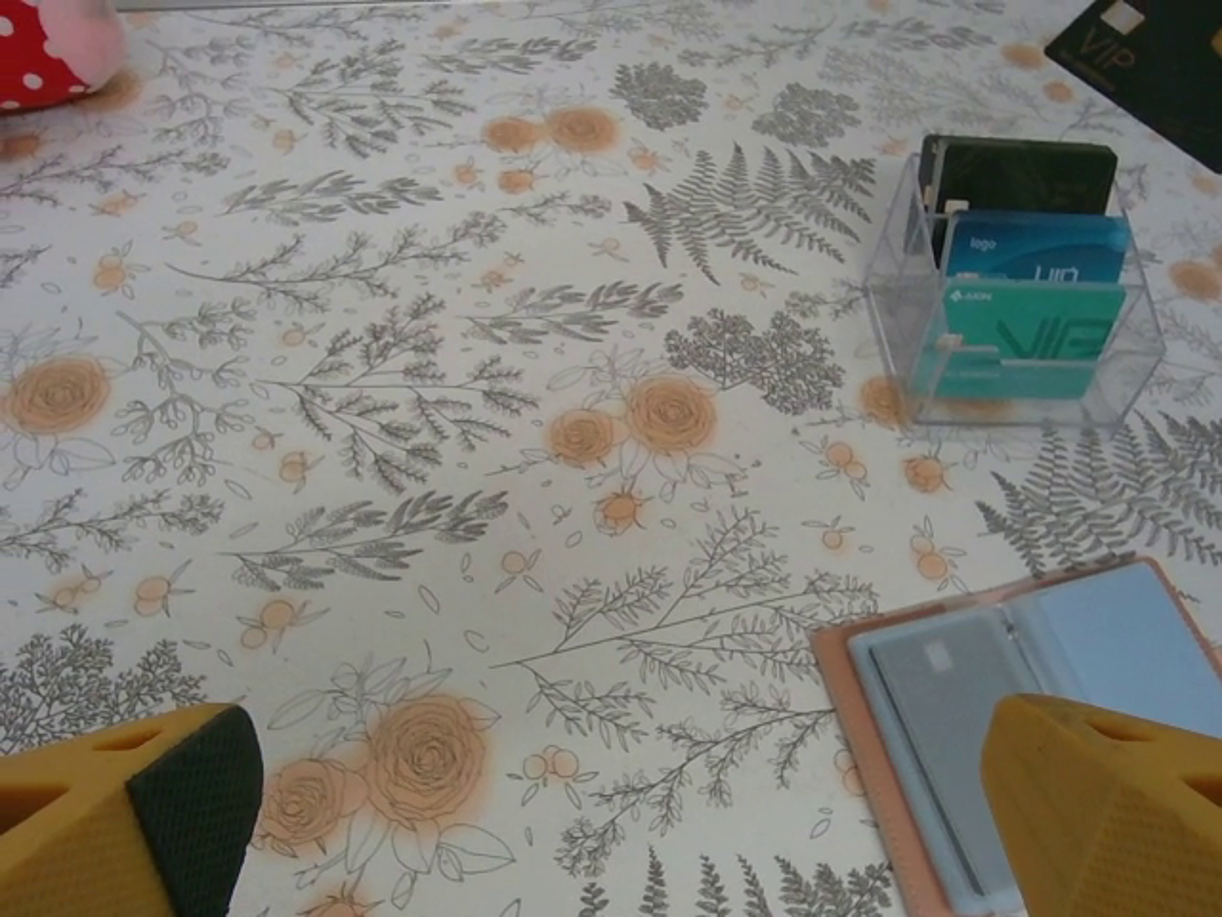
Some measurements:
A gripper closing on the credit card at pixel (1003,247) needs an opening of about 1.1 inches.
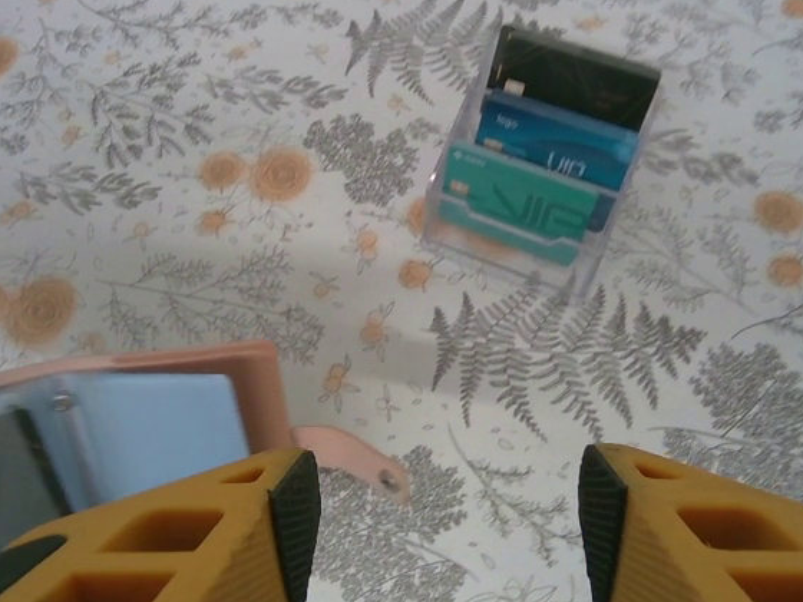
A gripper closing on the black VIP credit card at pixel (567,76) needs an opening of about 1.3 inches.
